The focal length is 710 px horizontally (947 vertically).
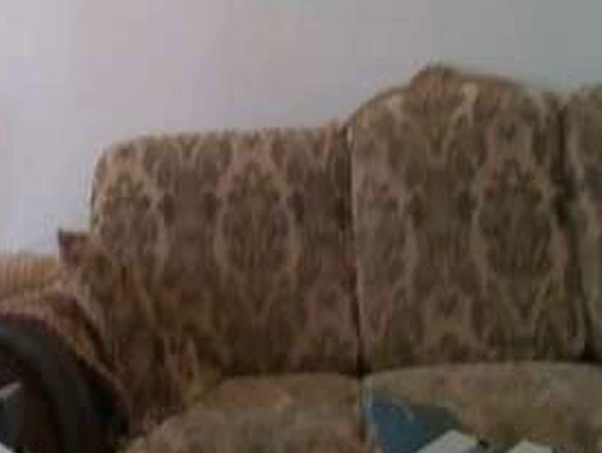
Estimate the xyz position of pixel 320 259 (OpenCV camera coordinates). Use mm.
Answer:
(44, 63, 1953)

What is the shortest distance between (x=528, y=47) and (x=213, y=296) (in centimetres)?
107.6

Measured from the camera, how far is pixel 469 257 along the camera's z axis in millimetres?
1916

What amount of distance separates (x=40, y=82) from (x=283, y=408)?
4.290 ft

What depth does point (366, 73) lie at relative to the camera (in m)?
2.246

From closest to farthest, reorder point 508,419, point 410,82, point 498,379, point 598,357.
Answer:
point 508,419, point 498,379, point 598,357, point 410,82

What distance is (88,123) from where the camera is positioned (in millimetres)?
2285

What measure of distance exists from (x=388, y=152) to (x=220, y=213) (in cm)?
46.6

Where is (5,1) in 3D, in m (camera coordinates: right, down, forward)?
(-1.010, -0.584, 2.291)

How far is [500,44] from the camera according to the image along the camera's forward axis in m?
2.230

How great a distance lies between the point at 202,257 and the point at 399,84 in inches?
28.98

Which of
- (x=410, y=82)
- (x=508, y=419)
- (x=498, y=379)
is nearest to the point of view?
(x=508, y=419)

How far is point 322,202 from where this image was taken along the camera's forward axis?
1979 millimetres

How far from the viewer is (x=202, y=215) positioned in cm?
197.2

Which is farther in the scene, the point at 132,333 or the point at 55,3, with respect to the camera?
the point at 55,3

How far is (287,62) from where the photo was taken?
2.254m

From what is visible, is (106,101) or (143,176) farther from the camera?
(106,101)

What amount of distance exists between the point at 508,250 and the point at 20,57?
1573 millimetres

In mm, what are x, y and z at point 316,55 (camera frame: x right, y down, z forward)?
(41, -400, 2252)

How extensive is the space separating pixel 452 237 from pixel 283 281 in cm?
43.3

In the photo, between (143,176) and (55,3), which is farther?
(55,3)

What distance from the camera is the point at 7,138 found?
2.300m

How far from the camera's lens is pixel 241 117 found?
2263 mm
